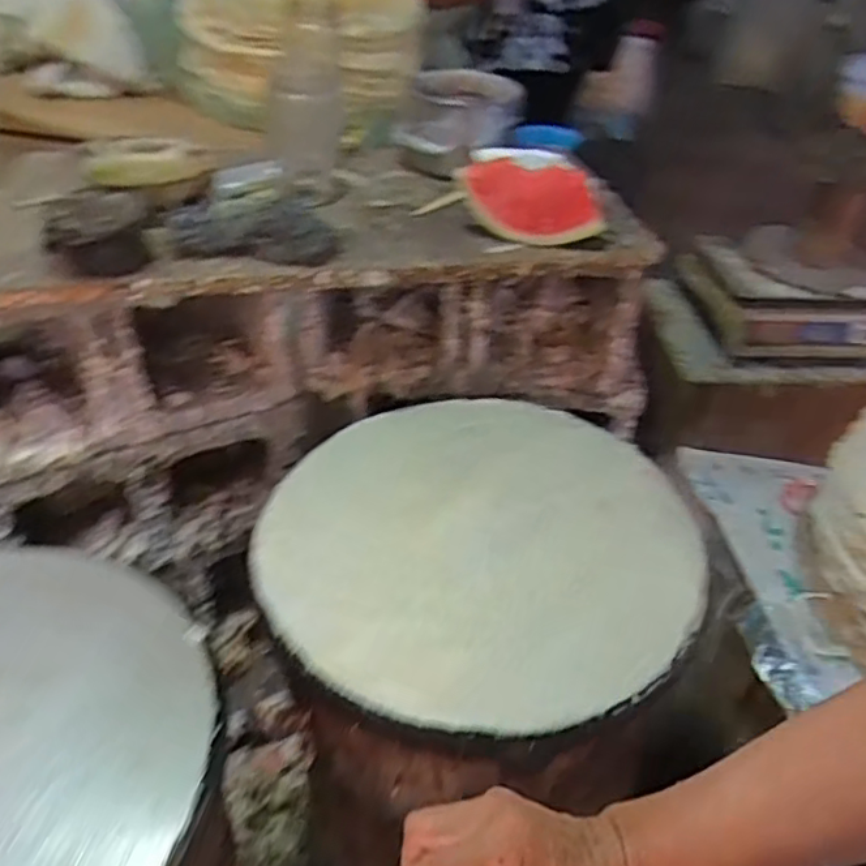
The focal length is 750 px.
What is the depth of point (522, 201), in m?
0.781
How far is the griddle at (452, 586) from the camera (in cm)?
65.9
